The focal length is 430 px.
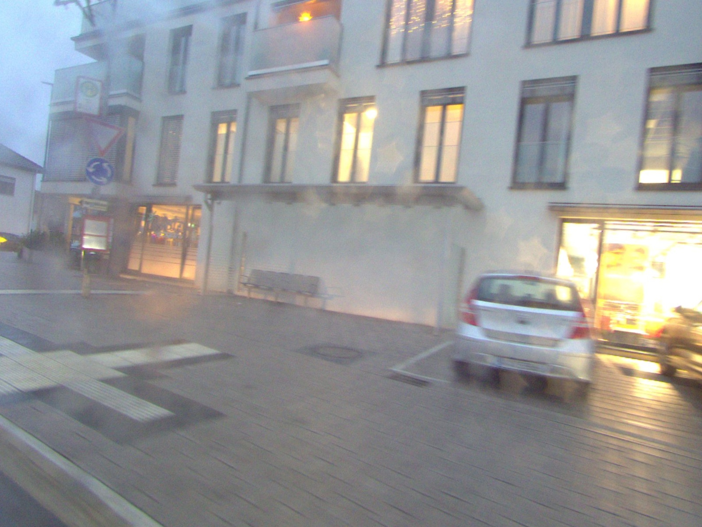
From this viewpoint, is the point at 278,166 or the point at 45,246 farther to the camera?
the point at 45,246

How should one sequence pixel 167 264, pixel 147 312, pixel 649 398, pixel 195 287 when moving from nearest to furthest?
pixel 649 398 < pixel 147 312 < pixel 195 287 < pixel 167 264

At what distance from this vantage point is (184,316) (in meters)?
8.26

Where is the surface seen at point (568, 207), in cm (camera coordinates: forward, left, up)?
(922, -469, 115)

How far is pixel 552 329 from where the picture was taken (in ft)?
16.5

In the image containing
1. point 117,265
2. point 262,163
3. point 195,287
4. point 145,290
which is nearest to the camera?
point 145,290

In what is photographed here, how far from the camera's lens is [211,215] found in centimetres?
1239

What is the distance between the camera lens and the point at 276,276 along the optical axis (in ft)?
43.0

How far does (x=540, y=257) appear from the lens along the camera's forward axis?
9612 mm

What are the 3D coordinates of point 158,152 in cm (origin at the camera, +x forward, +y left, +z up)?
(1610, 701, 389)

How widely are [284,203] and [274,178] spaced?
107cm

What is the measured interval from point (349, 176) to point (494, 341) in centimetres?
799

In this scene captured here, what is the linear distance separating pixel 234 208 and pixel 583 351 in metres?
11.6

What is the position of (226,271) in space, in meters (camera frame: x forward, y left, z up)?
(14.05, 4.00, -0.26)

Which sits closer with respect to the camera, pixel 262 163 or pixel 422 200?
pixel 422 200

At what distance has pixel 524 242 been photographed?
32.1 ft

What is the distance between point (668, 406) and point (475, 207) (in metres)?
6.08

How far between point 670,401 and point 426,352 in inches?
131

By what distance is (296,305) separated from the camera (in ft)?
41.2

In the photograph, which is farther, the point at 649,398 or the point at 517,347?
the point at 649,398

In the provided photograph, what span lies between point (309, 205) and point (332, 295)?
2.66 meters

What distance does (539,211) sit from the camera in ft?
31.8

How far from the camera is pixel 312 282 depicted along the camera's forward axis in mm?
12489
